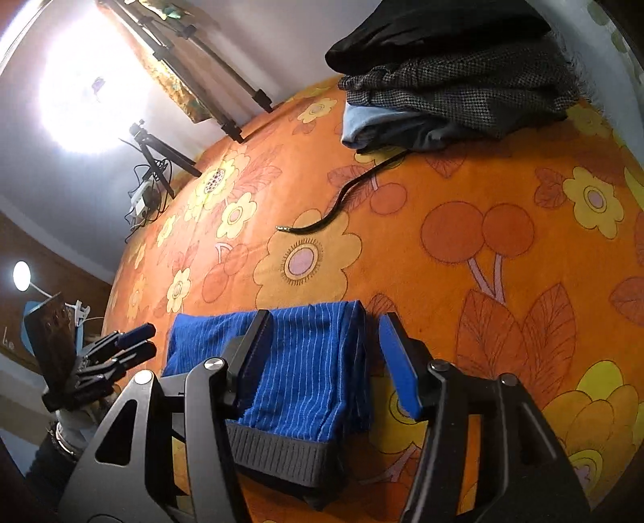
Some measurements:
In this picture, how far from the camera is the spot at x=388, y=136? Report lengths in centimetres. 20.7 cm
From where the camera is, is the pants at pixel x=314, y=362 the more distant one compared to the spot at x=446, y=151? no
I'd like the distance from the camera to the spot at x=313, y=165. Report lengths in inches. 10.4 in
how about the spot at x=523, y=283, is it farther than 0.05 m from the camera yes
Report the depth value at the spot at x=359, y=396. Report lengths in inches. 5.0 in
